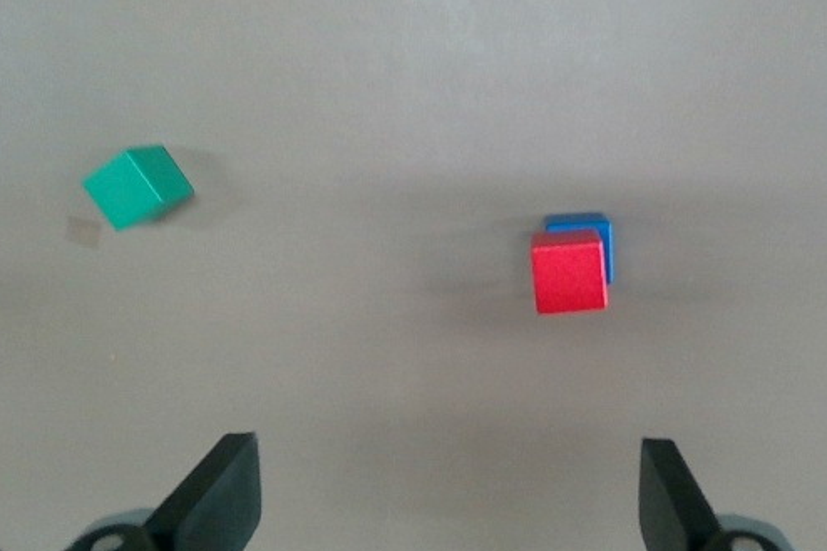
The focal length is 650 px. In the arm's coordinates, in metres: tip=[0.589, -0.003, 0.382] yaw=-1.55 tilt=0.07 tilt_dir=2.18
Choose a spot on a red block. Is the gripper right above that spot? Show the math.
Red block: pixel (566, 258)
Where the gripper would land: (506, 216)
Offset right in the image ~ 0.045 m
Offset up in the image ~ -0.014 m
Image right, in the arm's axes = (cos(yaw), sin(yaw)) = (cos(-1.55), sin(-1.55)) = (0.021, -1.000)
Image up, in the arm's axes = (-sin(yaw), cos(yaw)) = (1.000, 0.021)
Move = offset right * image right + offset up * image up = 0.045 * (0.021, -1.000) + (-0.014) * (1.000, 0.021) = (-0.013, -0.045) m
New position = tip + move = (0.589, -0.003) + (-0.013, -0.045) = (0.576, -0.048) m
Length of the move = sqrt((-0.013)**2 + (-0.045)**2) = 0.047 m
Lined up (within 0.02 m)? 0.047 >= 0.02, so no
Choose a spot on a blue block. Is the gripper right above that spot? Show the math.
Blue block: pixel (566, 221)
Where the gripper would land: (506, 216)
Offset right in the image ~ 0.048 m
Offset up in the image ~ 0.002 m
Image right, in the arm's axes = (cos(yaw), sin(yaw)) = (cos(-1.55), sin(-1.55)) = (0.021, -1.000)
Image up, in the arm's axes = (-sin(yaw), cos(yaw)) = (1.000, 0.021)
Move = offset right * image right + offset up * image up = 0.048 * (0.021, -1.000) + 0.002 * (1.000, 0.021) = (0.003, -0.048) m
New position = tip + move = (0.589, -0.003) + (0.003, -0.048) = (0.592, -0.051) m
Length of the move = sqrt(0.003**2 + (-0.048)**2) = 0.048 m
Lined up (within 0.02 m)? 0.048 >= 0.02, so no
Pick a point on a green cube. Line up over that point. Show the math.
Green cube: pixel (143, 183)
Where the gripper would land: (506, 216)
Offset right in the image ~ -0.281 m
Offset up in the image ~ 0.036 m
Image right, in the arm's axes = (cos(yaw), sin(yaw)) = (cos(-1.55), sin(-1.55)) = (0.021, -1.000)
Image up, in the arm's axes = (-sin(yaw), cos(yaw)) = (1.000, 0.021)
Move = offset right * image right + offset up * image up = -0.281 * (0.021, -1.000) + 0.036 * (1.000, 0.021) = (0.030, 0.282) m
New position = tip + move = (0.589, -0.003) + (0.030, 0.282) = (0.619, 0.279) m
Length of the move = sqrt(0.030**2 + 0.282**2) = 0.284 m
Lined up already (within 0.02 m)? 0.284 >= 0.02, so no
